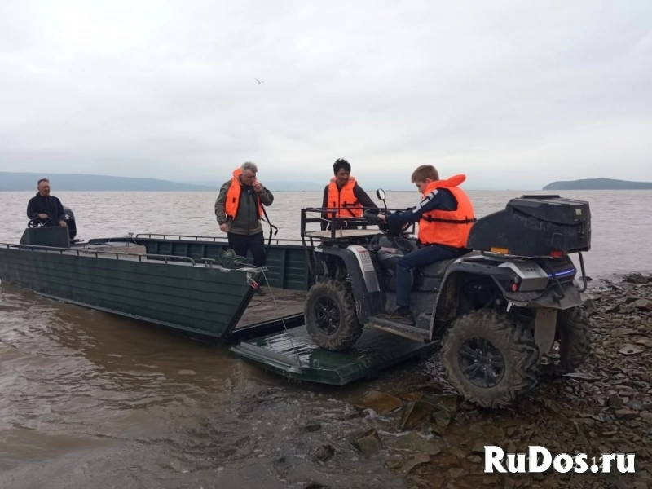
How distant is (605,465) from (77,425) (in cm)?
377

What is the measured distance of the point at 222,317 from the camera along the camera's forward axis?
5551 millimetres

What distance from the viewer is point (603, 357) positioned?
484 centimetres

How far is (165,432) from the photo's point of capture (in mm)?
3961

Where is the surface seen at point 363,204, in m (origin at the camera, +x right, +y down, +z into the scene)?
(0.45, -0.49, 6.27)

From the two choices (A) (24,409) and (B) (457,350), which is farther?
(A) (24,409)

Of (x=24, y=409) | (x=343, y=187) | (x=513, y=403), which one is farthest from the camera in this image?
(x=343, y=187)

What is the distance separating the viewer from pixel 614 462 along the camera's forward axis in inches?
121

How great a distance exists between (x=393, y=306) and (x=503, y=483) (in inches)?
72.8

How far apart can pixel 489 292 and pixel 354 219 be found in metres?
1.51

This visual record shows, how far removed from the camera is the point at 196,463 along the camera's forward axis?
11.4 ft

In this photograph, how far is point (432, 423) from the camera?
3.73 metres

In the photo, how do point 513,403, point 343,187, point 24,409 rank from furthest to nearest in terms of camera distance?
1. point 343,187
2. point 24,409
3. point 513,403

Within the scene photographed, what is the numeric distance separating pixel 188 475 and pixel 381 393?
5.48 ft

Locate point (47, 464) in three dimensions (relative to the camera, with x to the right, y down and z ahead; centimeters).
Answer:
(-191, 151, 358)

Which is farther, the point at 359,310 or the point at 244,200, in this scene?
the point at 244,200

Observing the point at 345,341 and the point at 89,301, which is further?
the point at 89,301

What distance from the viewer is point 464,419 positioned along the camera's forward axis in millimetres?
3703

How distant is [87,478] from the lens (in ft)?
11.0

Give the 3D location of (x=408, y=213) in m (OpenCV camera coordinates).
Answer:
(0.64, -0.24, 4.02)

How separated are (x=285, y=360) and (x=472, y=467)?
6.61ft

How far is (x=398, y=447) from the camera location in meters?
3.48

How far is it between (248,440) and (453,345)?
1616 millimetres
